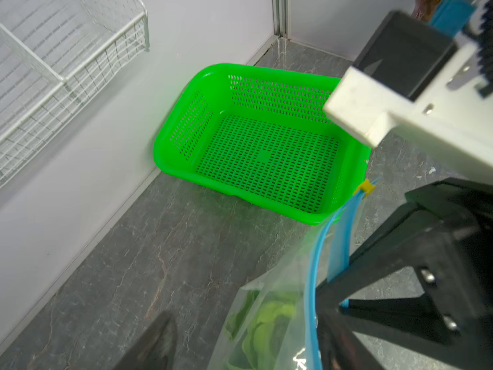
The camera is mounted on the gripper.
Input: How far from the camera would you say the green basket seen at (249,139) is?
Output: Its depth is about 51.0 centimeters.
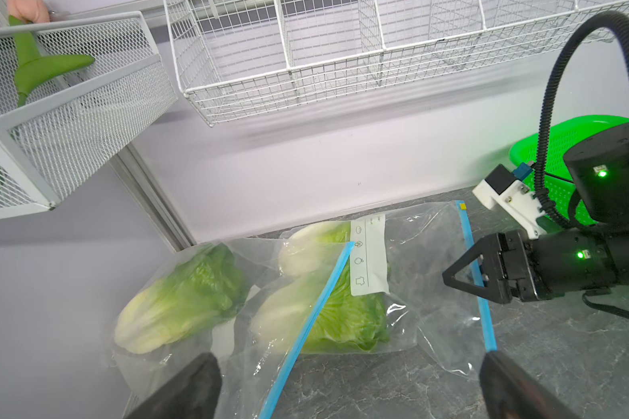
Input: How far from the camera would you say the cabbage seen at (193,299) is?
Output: Its depth is about 37.8 centimeters.
